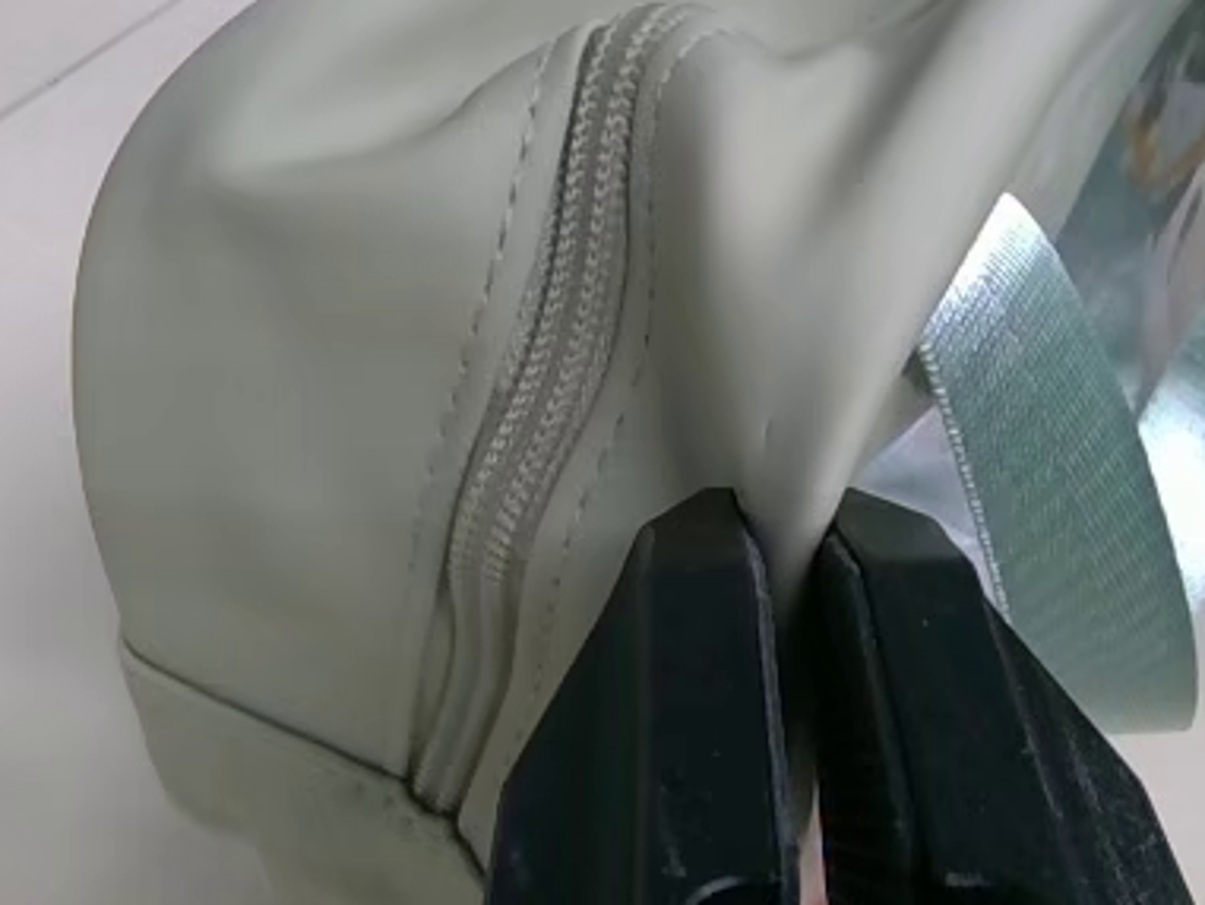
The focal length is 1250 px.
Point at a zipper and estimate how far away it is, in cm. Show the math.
Position in the image: (567, 327)
Edges: (430, 800), (652, 8)
Span in pixels = √((652 - 430)² + (800 - 8)²) = 823 px
Actual span ≈ 7.6 cm
Depth = focal length × actual span / span in pixels = 1250 × 7.6 / 823 = 11.5 cm
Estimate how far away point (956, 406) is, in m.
0.115
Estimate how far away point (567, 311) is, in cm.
10.6
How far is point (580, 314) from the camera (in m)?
0.106
